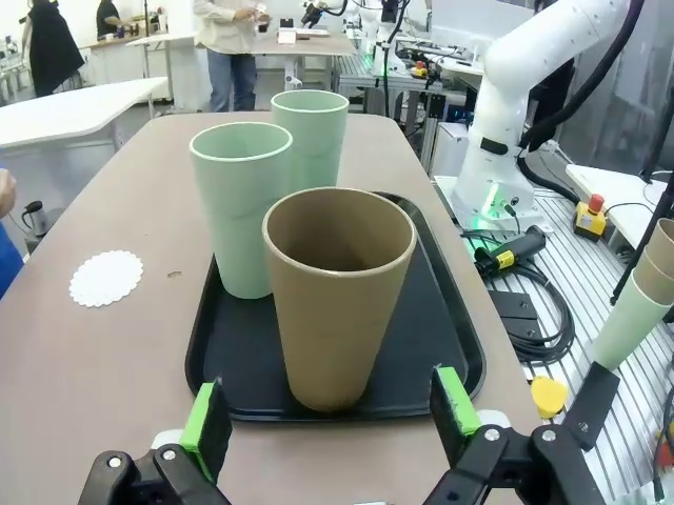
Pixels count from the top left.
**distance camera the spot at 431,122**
2.256 metres.

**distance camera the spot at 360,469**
0.254 metres.

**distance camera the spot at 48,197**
2.219 metres.

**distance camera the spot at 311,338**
0.220 metres.

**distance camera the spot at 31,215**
1.144 metres.

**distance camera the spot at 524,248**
0.662 metres.

